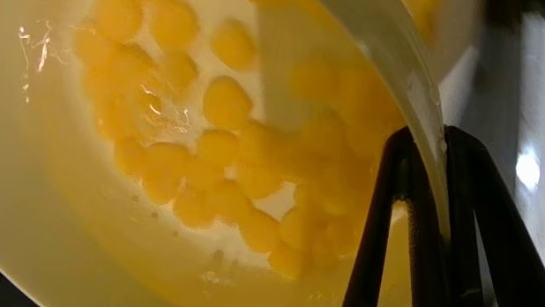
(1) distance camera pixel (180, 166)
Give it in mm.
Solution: 194
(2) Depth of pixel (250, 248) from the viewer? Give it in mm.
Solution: 193
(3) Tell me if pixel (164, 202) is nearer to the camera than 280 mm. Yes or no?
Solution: Yes
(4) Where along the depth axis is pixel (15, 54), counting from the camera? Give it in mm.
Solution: 186
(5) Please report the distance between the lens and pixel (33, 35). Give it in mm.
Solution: 184
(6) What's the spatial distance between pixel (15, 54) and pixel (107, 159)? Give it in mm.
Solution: 41
